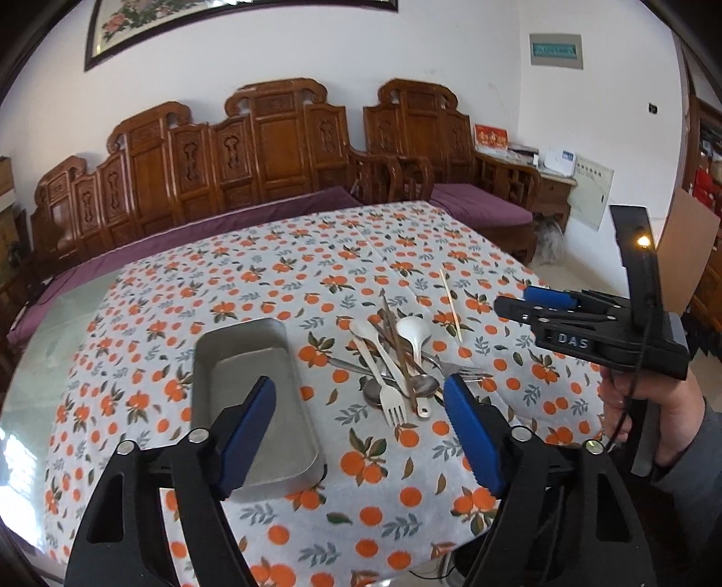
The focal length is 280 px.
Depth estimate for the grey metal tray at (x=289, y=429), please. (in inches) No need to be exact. In this image, the depth of the grey metal tray at (x=289, y=429) is roughly 11 in.
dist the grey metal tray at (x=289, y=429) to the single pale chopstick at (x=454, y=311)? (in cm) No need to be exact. The grey metal tray at (x=289, y=429) and the single pale chopstick at (x=454, y=311) are 30 cm apart.
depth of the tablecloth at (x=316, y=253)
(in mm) Seen from the camera, the tablecloth at (x=316, y=253) lies at a depth of 591 mm.
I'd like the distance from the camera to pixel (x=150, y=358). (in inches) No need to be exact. Pixel (x=150, y=358) is at a depth of 14 in.
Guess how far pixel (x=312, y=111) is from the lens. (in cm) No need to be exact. The camera is separated from pixel (x=312, y=111) by 115 cm.
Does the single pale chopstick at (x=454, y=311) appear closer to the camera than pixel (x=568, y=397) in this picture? Nope.
